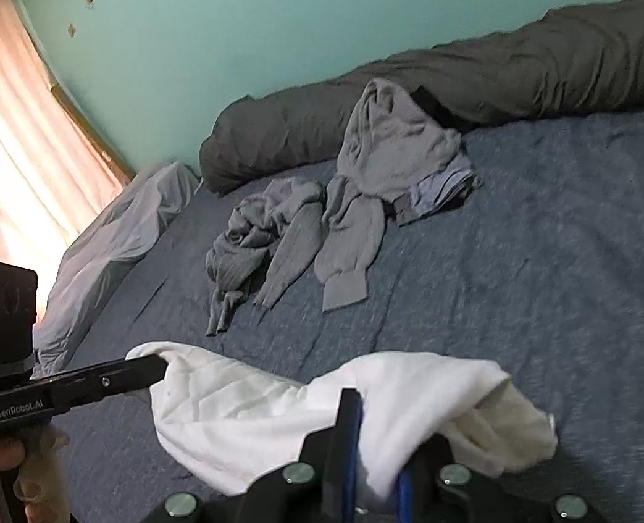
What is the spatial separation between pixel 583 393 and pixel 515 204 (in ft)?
1.270

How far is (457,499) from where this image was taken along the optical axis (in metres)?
0.065

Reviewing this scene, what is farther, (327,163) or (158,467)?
(327,163)

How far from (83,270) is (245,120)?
843 mm

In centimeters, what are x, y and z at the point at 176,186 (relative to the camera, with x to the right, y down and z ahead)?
(-65.7, -34.1, 158.5)

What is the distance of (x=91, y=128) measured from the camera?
6.196 ft

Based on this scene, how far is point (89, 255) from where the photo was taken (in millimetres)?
1425

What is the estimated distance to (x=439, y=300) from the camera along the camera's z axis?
544 mm

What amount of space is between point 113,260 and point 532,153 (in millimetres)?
1378

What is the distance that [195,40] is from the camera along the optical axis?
4.305 ft

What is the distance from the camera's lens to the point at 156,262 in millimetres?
1258

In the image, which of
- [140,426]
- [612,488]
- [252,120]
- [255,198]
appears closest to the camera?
[612,488]

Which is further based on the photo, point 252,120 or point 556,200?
point 252,120

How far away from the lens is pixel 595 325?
371 millimetres

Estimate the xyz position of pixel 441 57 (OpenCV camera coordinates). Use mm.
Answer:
(305, -571, 891)

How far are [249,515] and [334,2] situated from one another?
4.385 feet

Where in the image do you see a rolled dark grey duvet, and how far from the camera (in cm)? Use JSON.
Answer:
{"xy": [499, 66], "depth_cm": 77.2}

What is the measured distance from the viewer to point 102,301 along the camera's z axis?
120.8 cm
